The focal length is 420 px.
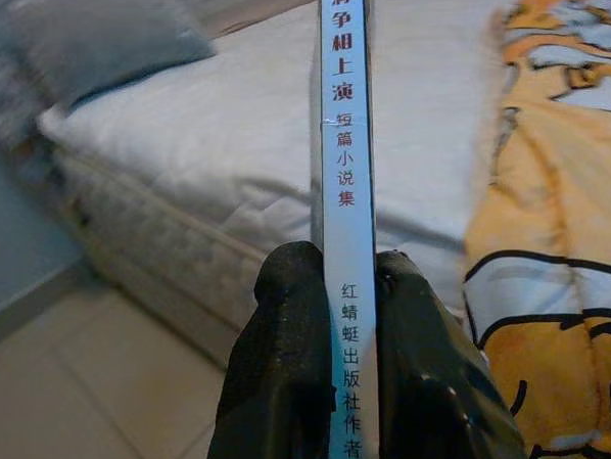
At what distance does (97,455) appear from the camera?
86.3 cm

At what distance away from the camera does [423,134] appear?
526 mm

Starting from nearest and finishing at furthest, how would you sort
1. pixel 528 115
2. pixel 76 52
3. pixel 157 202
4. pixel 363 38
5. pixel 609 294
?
pixel 363 38
pixel 609 294
pixel 528 115
pixel 157 202
pixel 76 52

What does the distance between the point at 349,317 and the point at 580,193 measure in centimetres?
32.9

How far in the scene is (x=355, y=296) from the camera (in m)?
0.08

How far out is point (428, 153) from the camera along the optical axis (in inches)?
19.22

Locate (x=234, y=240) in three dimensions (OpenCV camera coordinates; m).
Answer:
(-0.098, 0.016, 0.579)

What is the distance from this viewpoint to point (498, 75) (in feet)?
2.08

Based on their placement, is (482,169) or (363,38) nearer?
(363,38)

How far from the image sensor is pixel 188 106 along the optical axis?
78.5 centimetres

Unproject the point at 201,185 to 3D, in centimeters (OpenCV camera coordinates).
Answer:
(-14.9, -6.3, 60.3)

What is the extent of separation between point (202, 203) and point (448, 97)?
38.5 cm

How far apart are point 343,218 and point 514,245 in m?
0.30

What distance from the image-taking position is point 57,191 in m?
1.03

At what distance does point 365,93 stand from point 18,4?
1080mm

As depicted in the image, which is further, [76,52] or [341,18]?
[76,52]

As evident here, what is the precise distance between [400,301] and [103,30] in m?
1.03

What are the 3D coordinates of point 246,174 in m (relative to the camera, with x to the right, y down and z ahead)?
(-0.077, -0.073, 0.556)

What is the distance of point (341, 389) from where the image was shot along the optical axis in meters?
0.07

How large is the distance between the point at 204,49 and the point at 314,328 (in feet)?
3.50

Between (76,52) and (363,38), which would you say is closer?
(363,38)

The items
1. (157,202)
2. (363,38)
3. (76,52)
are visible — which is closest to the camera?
(363,38)

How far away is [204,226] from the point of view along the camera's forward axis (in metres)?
0.61
